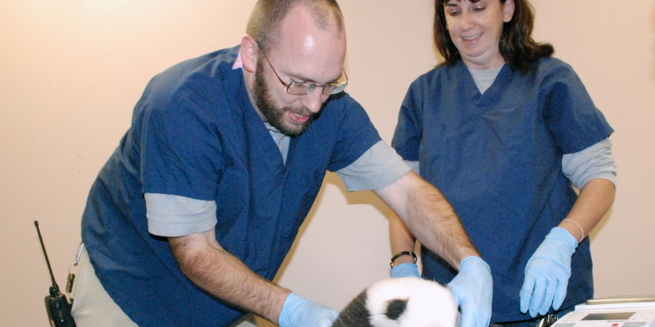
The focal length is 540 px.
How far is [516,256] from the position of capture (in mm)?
1468

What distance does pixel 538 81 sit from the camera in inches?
60.4

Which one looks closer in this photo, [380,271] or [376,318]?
[376,318]

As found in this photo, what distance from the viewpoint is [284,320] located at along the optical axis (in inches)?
47.3

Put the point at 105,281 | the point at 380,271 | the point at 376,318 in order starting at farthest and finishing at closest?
1. the point at 380,271
2. the point at 105,281
3. the point at 376,318

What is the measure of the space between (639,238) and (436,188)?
1026 mm

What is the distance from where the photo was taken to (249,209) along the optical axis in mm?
1335

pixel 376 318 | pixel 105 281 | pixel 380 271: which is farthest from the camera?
pixel 380 271

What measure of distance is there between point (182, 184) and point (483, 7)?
1.00 metres

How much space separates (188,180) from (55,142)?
1.38 metres

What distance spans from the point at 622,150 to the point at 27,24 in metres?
2.43

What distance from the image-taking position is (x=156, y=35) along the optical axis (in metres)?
2.24

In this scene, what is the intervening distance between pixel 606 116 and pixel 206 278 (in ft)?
5.33

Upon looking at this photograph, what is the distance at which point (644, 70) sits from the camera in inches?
78.5

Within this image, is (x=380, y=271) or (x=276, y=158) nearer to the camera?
(x=276, y=158)

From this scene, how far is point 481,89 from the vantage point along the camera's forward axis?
165 cm

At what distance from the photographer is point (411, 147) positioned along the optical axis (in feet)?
5.73

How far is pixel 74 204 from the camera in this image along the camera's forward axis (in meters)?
2.29

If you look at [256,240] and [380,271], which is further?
[380,271]

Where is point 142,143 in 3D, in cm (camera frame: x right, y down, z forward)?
(-43, -5, 125)

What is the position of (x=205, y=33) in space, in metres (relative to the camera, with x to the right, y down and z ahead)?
(-0.50, -0.54, 2.23)

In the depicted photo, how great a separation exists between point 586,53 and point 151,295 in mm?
1744

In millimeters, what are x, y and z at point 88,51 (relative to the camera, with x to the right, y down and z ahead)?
(-995, -466, 2248)
